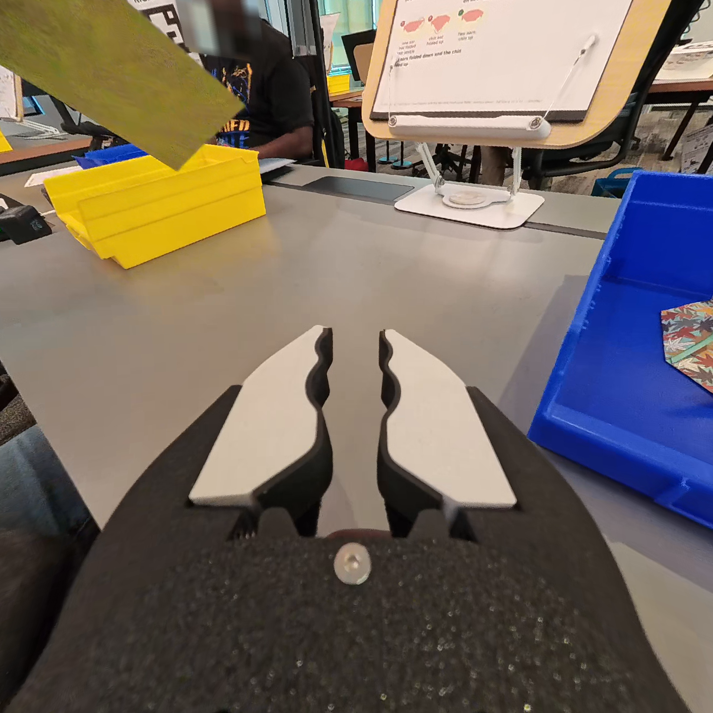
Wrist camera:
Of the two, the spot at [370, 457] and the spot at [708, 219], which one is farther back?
the spot at [708, 219]

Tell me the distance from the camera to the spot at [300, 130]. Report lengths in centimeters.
approx. 118.8 cm

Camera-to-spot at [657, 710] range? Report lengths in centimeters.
approx. 3.9 cm

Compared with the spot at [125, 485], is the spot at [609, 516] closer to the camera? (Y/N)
Y

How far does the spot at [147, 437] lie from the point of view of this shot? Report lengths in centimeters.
approx. 23.8 cm

